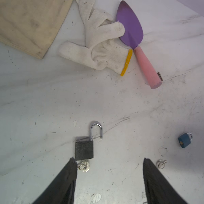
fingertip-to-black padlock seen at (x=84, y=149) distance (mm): 121
